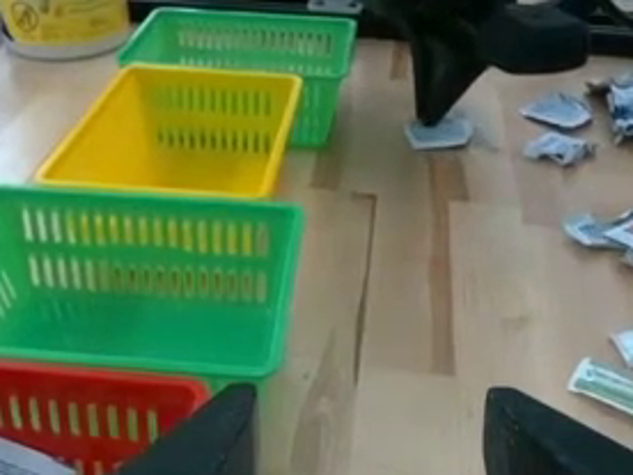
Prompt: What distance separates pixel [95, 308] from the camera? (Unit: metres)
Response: 0.359 metres

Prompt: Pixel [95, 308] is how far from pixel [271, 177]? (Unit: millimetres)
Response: 107 millimetres

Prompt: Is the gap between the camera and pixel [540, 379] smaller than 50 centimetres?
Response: Yes

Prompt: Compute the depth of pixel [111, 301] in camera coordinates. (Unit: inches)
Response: 14.3 inches

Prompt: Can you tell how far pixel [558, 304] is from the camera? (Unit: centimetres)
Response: 38.0 centimetres

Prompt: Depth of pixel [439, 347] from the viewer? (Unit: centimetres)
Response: 35.1 centimetres

